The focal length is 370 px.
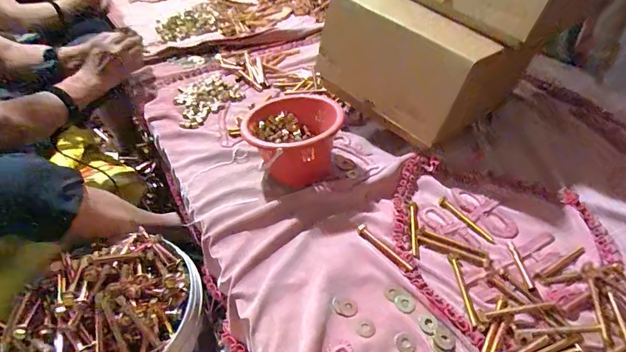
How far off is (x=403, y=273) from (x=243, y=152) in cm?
38.1

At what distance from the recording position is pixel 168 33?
1.159m

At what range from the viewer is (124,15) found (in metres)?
1.453

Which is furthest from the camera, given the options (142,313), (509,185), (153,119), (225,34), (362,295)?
(225,34)

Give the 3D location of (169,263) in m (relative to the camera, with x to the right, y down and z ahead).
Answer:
(-0.269, 0.163, 0.698)

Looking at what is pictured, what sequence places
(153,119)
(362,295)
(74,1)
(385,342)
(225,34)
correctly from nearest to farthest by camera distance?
(385,342), (362,295), (153,119), (225,34), (74,1)

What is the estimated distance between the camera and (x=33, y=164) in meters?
0.606

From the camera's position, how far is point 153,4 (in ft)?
4.467

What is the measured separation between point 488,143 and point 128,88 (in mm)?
830

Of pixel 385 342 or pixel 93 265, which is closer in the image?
pixel 385 342

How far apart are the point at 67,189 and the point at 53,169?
0.129ft

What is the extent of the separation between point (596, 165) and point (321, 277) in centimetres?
53.8

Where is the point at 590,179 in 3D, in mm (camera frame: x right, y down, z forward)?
(497, 6, 668)

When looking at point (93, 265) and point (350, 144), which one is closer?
point (93, 265)

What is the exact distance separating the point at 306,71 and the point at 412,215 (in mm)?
492

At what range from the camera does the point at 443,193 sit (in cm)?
65.0

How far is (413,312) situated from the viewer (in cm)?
50.4

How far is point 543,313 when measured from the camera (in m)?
0.486

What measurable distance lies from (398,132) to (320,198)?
23.9 centimetres

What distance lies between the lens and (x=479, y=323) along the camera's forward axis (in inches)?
19.07

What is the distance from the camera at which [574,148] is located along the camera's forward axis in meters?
0.676

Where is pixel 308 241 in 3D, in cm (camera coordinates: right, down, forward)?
(-0.6, 10.3, 59.0)

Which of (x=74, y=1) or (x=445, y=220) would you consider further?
(x=74, y=1)
